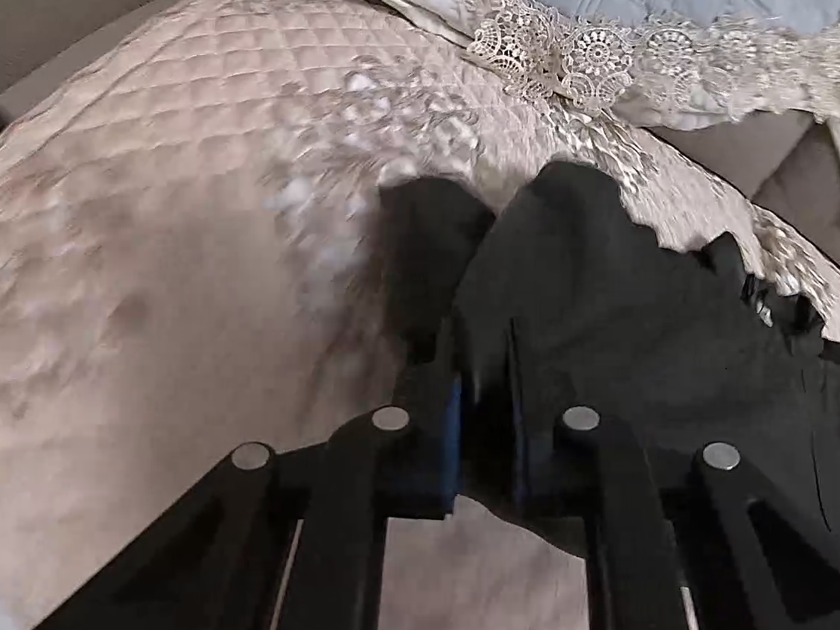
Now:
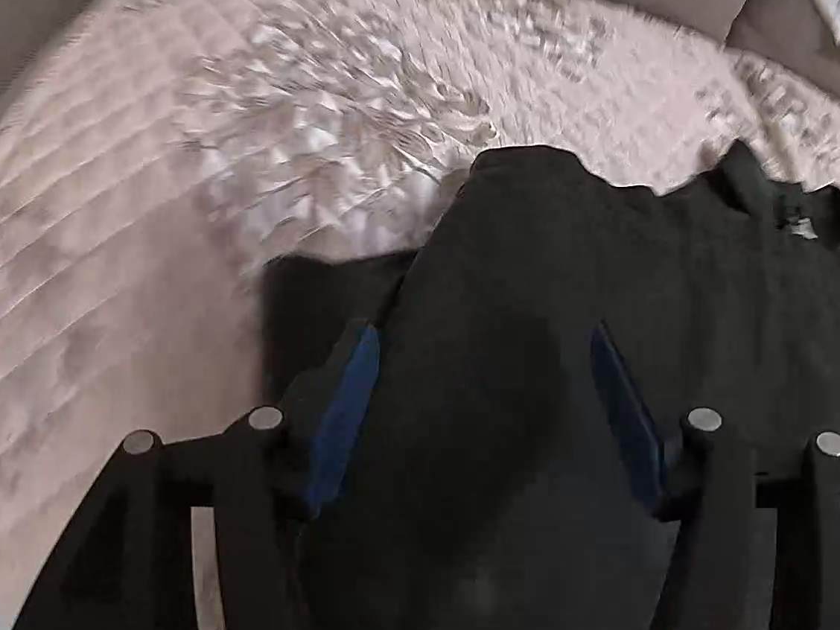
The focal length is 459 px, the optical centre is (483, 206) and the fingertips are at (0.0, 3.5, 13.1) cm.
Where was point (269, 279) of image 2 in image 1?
[333, 312]
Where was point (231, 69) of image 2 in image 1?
[324, 107]
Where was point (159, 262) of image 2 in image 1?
[229, 264]
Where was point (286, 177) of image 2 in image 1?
[361, 229]
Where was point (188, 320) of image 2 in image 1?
[248, 326]
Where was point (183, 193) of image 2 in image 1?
[264, 209]
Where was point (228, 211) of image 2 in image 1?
[304, 241]
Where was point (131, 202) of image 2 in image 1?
[211, 200]
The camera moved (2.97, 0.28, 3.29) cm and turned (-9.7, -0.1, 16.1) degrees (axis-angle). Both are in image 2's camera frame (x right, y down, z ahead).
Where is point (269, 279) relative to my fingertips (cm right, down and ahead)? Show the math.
Same point in image 1: (333, 312)
Lens distortion: too large to triangulate
Depth by eye ≈ 17.1 cm
Right of the camera ≈ -8.7 cm
Down from the camera ≈ 3.0 cm
From the fingertips = (right, down, depth) − fingertips = (-8.7, 3.0, 17.1) − (0.0, 3.5, 13.1) = (-8.7, -0.5, 4.0) cm
Between the fingers? no
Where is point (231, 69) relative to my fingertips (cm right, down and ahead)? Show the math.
Same point in image 1: (324, 107)
Lens distortion: too large to triangulate
Depth by eye ≈ 24.2 cm
Right of the camera ≈ -15.4 cm
Down from the camera ≈ -8.4 cm
From the fingertips = (right, down, depth) − fingertips = (-15.4, -8.4, 24.2) − (0.0, 3.5, 13.1) = (-15.4, -11.9, 11.1) cm
Between the fingers? no
